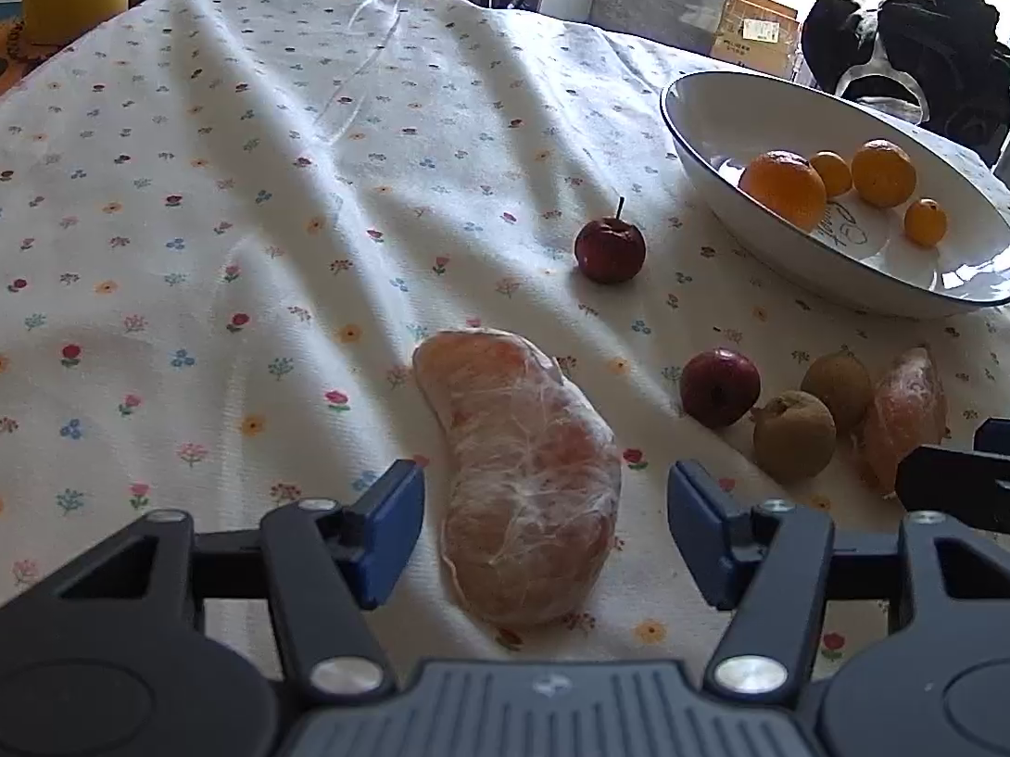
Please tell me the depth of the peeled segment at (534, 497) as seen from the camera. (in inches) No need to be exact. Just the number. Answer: 6
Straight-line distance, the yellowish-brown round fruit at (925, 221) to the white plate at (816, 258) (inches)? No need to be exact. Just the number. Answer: 5
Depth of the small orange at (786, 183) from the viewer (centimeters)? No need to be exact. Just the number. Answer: 28
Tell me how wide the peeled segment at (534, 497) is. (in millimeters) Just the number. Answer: 42
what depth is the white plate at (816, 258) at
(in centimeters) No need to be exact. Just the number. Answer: 25
